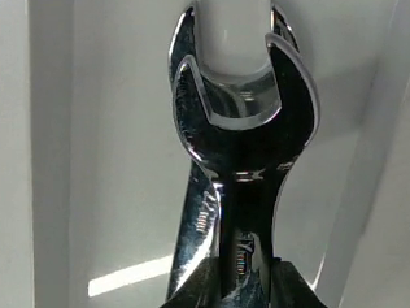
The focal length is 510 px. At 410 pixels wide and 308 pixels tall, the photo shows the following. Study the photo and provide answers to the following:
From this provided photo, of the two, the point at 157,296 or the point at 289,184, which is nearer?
the point at 289,184

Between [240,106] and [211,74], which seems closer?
[240,106]

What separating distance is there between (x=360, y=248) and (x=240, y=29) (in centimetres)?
9.1

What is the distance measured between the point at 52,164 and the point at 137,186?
0.101ft

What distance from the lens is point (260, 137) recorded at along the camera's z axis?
13.6 cm

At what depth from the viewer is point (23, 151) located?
18.7 cm

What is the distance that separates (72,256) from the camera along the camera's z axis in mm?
202

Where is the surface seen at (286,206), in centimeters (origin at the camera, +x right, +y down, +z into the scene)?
(2.9, 1.9, 18.2)

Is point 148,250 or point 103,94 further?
point 148,250

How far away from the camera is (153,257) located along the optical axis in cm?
19.7

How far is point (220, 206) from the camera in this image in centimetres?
13.7

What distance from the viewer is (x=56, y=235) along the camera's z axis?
199 mm

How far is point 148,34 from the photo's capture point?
0.546 ft

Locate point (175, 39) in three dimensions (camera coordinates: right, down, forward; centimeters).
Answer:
(-0.9, -3.5, 16.2)

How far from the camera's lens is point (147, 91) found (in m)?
0.173

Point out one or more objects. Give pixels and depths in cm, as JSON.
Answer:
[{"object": "translucent white plastic tray", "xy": [121, 123], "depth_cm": 17.9}, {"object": "silver open-end wrench", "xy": [240, 156], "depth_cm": 13.6}]

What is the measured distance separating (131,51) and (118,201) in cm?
5.5

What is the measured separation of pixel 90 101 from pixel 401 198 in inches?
4.47
